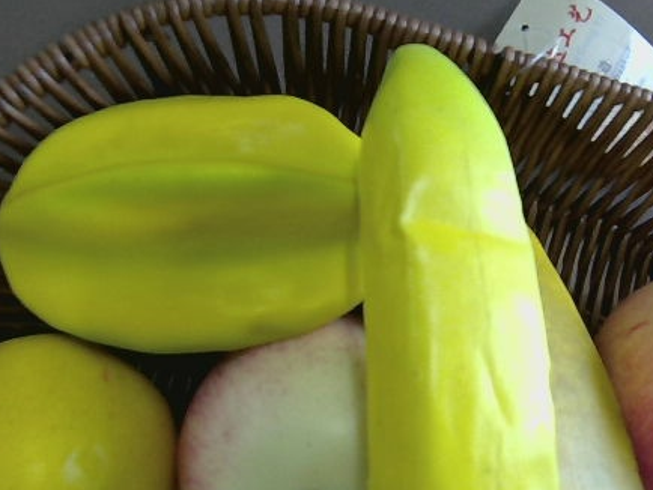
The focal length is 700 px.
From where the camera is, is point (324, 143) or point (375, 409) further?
point (324, 143)

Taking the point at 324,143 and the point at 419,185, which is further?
the point at 324,143

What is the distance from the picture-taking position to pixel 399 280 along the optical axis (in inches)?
4.55

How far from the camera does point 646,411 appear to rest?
163mm

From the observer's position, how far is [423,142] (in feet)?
0.394

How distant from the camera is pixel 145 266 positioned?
0.173m

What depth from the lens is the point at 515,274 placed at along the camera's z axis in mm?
116

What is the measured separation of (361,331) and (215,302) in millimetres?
37

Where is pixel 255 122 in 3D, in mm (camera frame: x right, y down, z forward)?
(-18, -32, 184)

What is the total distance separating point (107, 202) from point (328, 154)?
0.179 ft

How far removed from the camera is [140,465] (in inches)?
6.75

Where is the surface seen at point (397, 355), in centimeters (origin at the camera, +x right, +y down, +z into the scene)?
(1.2, 1.8, 11.5)

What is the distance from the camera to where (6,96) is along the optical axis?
0.640 ft

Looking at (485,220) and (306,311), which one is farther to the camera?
(306,311)

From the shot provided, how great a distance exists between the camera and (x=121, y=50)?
198 mm

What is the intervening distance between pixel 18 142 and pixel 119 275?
0.057 m

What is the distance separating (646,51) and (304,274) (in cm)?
14.9

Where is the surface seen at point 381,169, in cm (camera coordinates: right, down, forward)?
(1.0, -1.3, 12.4)

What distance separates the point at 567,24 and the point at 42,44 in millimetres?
172

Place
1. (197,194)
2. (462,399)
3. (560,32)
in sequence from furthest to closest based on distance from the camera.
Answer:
1. (560,32)
2. (197,194)
3. (462,399)

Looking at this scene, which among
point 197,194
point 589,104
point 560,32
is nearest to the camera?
point 197,194

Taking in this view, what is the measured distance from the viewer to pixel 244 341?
0.177 m

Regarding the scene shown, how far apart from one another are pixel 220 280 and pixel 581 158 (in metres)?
0.119
